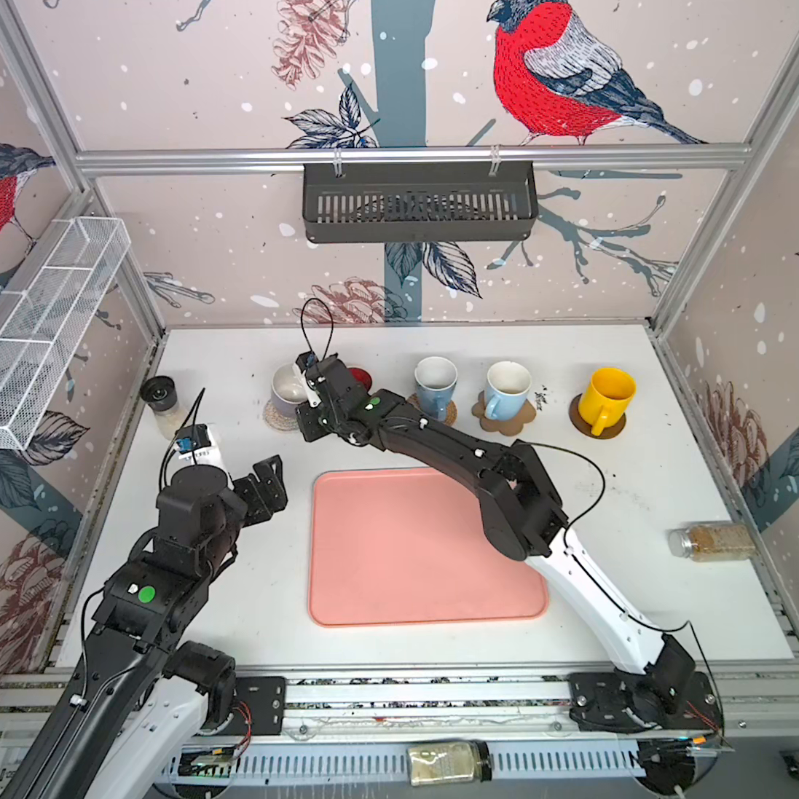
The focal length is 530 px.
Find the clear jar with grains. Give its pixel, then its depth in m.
(700, 541), 0.855 m
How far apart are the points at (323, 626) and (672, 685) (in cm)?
47.5
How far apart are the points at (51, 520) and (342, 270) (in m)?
0.73
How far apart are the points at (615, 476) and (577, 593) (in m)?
0.40
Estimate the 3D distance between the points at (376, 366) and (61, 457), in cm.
62.3
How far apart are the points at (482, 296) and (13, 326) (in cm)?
90.3
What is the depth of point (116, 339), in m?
1.14
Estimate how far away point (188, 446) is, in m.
0.63
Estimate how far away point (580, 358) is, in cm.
117.8
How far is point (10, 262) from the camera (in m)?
0.83
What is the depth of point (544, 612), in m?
0.82
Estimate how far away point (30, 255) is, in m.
0.84
